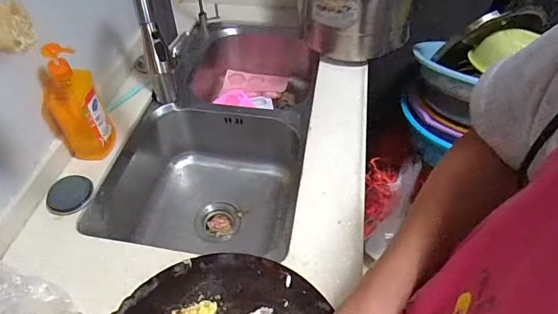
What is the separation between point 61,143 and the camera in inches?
30.80

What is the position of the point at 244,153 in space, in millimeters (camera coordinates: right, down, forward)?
(-95, -10, 1050)

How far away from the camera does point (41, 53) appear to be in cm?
67.9

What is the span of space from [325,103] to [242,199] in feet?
1.059

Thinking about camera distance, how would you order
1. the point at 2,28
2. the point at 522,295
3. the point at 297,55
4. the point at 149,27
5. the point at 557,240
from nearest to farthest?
the point at 557,240 → the point at 522,295 → the point at 2,28 → the point at 149,27 → the point at 297,55

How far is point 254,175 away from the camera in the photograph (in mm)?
1048

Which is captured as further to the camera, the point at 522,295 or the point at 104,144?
the point at 104,144

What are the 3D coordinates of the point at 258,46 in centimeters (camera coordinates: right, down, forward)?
(-6.8, -35.3, 124.6)

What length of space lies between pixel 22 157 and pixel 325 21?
711 millimetres

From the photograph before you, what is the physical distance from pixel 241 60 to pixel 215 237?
584 millimetres

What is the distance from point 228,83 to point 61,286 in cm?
81.5

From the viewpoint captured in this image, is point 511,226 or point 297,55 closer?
point 511,226

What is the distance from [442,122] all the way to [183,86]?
2.239ft

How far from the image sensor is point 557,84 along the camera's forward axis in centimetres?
28.8

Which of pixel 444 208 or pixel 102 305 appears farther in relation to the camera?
pixel 102 305

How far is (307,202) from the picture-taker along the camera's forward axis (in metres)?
0.734

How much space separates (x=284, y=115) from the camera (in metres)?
0.947

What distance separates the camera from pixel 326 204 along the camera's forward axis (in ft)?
2.420

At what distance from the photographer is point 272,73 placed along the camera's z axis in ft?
4.242

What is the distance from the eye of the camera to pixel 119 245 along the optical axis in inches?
26.58

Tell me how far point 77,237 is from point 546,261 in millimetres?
679

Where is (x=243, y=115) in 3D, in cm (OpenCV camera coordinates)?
(-9.0, -10.3, 97.3)

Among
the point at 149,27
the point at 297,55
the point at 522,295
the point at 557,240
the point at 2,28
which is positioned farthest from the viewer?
the point at 297,55
